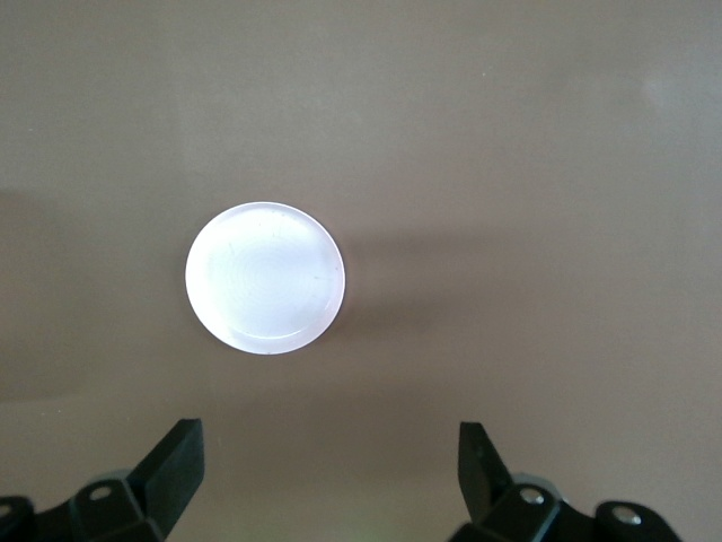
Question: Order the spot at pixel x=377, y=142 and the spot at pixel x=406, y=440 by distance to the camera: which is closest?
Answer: spot at pixel x=377, y=142

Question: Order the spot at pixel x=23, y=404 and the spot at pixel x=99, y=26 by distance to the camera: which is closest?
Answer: spot at pixel x=99, y=26

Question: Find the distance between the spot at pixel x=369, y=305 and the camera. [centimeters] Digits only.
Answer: 55.1

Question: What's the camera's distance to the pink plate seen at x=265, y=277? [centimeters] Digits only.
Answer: 52.9

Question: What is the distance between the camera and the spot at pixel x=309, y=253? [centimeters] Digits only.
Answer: 52.6

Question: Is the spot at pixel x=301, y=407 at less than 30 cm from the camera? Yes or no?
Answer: no

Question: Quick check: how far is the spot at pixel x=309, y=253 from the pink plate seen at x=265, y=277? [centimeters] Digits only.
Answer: 6.1

